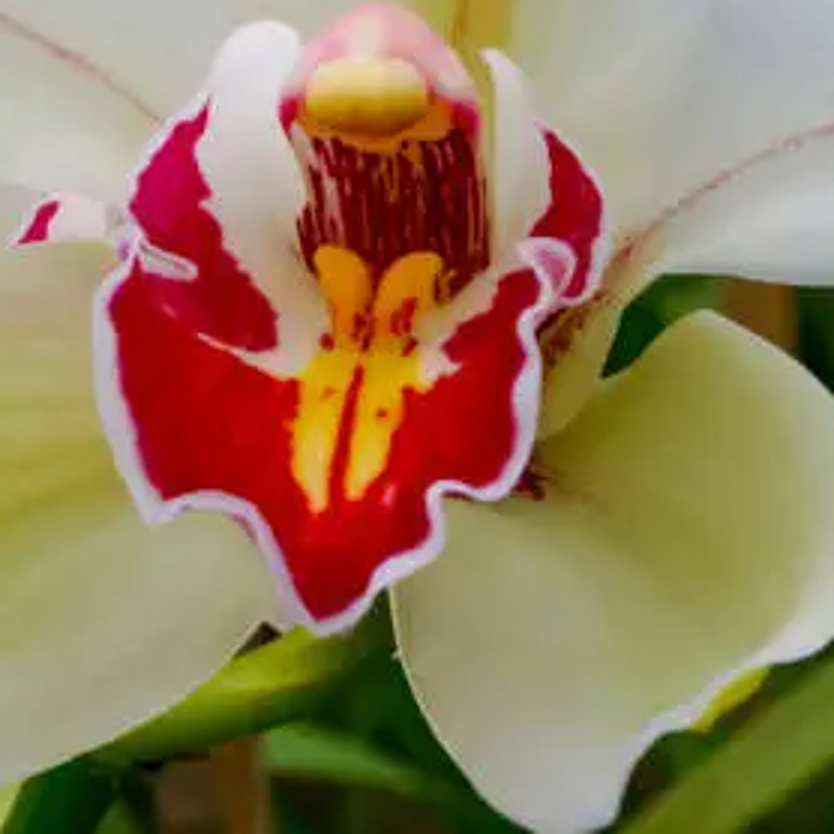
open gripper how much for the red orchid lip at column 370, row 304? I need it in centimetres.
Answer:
3.4
